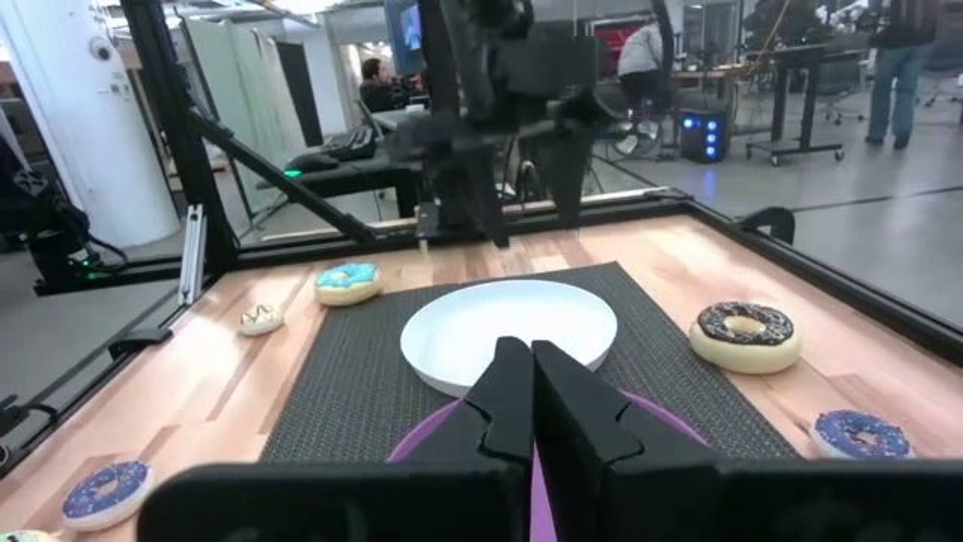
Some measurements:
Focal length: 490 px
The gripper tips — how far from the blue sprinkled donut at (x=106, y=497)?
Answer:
Roughly 34.8 cm.
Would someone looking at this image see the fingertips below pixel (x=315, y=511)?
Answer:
No.
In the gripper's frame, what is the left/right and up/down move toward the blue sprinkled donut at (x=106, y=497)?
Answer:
Left by 25.5 cm, then down by 18.7 cm.
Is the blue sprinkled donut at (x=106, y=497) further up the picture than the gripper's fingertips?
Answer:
No.
